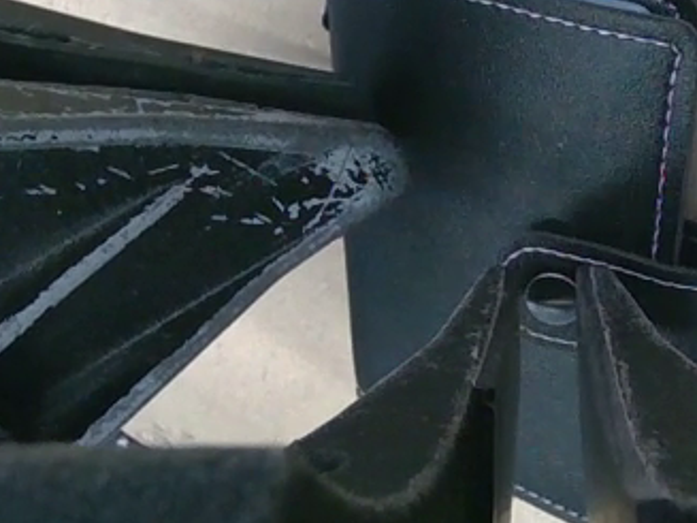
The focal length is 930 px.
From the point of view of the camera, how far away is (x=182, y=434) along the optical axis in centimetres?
33.9

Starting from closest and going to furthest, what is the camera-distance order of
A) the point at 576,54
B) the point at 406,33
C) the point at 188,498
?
the point at 188,498 < the point at 576,54 < the point at 406,33

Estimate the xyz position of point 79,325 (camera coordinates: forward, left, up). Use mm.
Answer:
(154, 39, -9)

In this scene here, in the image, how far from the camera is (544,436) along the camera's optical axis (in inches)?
7.20

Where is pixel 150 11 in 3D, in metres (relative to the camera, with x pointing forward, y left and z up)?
(0.236, 0.047, 0.061)

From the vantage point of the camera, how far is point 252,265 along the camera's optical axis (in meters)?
0.159

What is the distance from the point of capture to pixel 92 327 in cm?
15.5

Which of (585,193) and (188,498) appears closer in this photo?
(188,498)

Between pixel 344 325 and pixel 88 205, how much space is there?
0.106m

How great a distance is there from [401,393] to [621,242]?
6.4 cm

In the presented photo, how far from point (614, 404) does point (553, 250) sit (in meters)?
0.065

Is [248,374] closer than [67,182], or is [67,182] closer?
[67,182]

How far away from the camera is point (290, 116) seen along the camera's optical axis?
0.148 meters

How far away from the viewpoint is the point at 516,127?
0.150m

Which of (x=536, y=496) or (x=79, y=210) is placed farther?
(x=536, y=496)

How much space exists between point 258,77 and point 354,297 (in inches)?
2.32

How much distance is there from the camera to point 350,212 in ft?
0.522

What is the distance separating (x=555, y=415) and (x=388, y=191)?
56 mm

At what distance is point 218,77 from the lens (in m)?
0.159

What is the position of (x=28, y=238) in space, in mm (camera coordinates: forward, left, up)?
(144, 44, 4)

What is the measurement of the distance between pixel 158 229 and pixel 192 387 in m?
0.172

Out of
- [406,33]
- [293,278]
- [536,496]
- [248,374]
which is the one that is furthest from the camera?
[248,374]

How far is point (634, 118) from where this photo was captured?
134 mm
